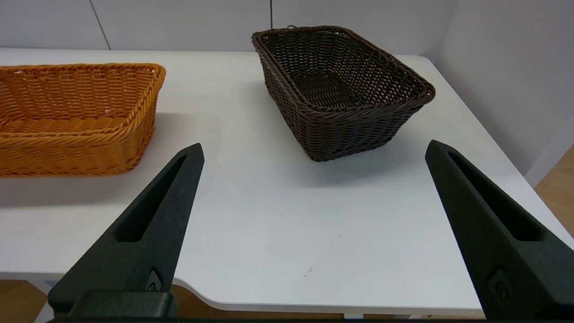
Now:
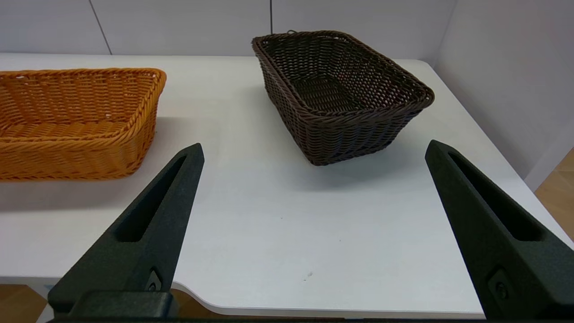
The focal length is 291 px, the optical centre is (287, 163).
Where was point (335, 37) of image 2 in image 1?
[336, 32]
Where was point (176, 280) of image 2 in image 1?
[175, 277]
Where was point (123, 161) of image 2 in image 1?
[123, 157]
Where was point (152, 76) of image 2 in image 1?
[151, 71]
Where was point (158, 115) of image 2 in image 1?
[158, 111]
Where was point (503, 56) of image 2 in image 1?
[505, 52]
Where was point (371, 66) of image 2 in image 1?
[372, 61]
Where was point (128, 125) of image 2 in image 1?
[127, 121]
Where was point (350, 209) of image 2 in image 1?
[349, 205]
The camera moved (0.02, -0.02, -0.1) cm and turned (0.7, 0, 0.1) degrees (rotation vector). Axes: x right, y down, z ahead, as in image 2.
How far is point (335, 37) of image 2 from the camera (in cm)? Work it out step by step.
Same point in image 1: (336, 32)
Lens distortion: small
Without the rotation = (336, 32) rotated by (-0.7, 0, -0.1) degrees = (336, 36)
Disparity in x = 336 − 335 = 1 px, too small to triangulate
Depth by eye ≈ 55.6 cm
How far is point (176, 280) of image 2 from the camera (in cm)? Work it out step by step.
Same point in image 1: (175, 277)
Lens distortion: small
Without the rotation = (175, 277) rotated by (-0.7, 0, -0.1) degrees = (175, 281)
Disparity in x = 175 − 176 = -1 px, too small to triangulate
Depth by eye ≈ 28.1 cm
